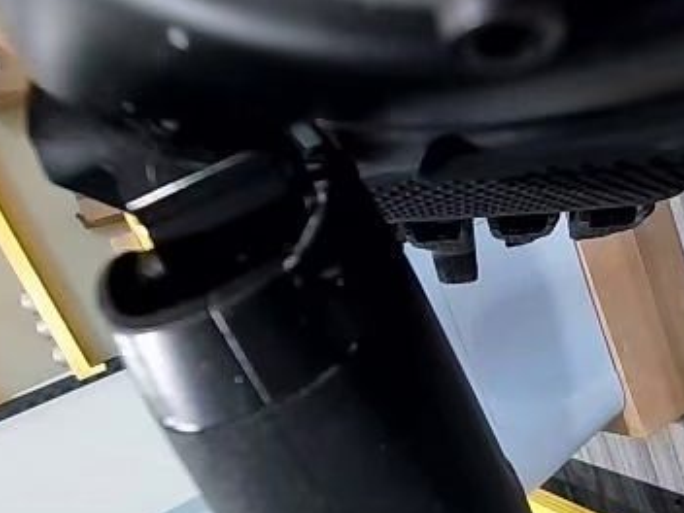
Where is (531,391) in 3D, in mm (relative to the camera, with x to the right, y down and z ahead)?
(248, 176, 725)

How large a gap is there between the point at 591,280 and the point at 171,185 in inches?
31.42

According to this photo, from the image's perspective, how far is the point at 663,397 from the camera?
0.79m

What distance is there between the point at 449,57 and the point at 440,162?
1.3 cm

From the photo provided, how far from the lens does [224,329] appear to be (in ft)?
0.18

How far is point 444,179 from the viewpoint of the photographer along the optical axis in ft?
0.23

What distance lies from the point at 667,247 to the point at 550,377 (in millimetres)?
283

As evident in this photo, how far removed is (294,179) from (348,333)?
0.64 inches

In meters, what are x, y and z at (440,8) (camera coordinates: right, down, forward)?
(0.008, -0.020, 0.050)

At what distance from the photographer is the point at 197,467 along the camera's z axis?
6.3 cm

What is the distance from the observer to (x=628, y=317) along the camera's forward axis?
784 millimetres

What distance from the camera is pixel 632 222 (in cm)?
11.4

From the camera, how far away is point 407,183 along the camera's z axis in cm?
7.5

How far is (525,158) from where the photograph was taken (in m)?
0.06

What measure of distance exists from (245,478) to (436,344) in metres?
0.03

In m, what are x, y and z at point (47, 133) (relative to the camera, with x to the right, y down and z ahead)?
(-0.028, -0.011, 0.067)

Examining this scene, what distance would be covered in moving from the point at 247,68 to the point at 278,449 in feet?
0.12

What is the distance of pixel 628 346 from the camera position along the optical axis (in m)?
0.78
